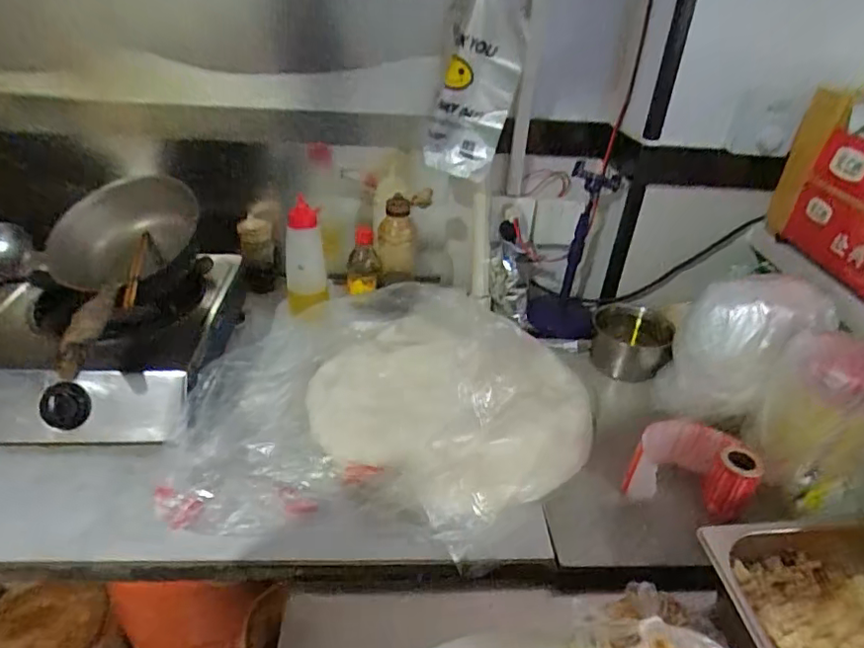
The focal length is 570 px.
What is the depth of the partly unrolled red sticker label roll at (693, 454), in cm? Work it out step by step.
Edge pixels: (633, 453), (760, 484)
True size ≈ 16.4 cm
Apparent size = √((760 - 633)² + (484 - 453)²) = 131 px
Distance = focal length · true size / apparent size = 570 · 16.4 / 131 = 71.4 cm
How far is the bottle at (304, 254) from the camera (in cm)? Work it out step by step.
Edge pixels: (300, 194), (309, 308)
True size ≈ 19.3 cm
Apparent size = √((309 - 300)² + (308 - 194)²) = 114 px
Distance = focal length · true size / apparent size = 570 · 19.3 / 114 = 96.5 cm
